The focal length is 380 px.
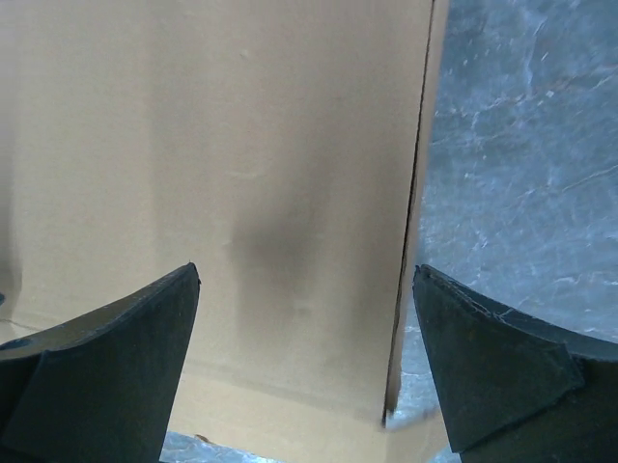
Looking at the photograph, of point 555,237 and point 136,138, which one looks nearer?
point 555,237

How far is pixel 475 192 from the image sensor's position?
25.1 centimetres

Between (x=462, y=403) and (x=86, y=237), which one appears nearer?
(x=462, y=403)

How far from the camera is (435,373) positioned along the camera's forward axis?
0.414 feet

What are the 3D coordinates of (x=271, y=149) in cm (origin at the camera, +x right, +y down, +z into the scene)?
(-2.5, -5.6, 25.4)

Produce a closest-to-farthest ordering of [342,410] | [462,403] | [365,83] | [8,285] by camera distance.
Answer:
[462,403]
[365,83]
[342,410]
[8,285]

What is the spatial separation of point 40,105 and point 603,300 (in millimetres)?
432

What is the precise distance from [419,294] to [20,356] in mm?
121

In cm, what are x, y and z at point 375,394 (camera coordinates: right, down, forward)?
(5.2, 12.7, 29.4)

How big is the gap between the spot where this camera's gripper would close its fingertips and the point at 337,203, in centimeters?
11.2

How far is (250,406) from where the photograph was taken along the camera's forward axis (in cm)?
31.5

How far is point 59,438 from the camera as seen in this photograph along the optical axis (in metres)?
0.07

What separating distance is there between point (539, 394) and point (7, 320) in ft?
1.40

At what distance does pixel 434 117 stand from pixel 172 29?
0.18 m

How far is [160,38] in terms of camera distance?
253 mm

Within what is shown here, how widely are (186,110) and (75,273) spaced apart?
0.570 ft

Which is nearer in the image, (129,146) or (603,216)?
(603,216)

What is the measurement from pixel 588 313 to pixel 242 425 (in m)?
0.28

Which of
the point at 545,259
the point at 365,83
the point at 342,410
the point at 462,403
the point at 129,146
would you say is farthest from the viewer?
the point at 342,410

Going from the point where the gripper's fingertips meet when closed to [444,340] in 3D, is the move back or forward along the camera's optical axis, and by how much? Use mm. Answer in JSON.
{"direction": "back", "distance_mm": 33}

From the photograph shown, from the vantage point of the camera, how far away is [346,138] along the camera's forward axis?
24.2 centimetres

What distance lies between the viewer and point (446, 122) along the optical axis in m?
0.24

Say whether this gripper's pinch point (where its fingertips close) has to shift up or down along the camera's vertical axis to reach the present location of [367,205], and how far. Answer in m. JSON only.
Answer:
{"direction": "up", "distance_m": 0.035}

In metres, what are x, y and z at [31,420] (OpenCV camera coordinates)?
(-0.046, 0.031, 0.062)

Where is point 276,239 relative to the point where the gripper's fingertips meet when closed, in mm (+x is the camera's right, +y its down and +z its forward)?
(-21, -12, 119)

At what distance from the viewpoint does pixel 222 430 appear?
0.33 meters

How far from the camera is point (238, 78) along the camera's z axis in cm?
24.8
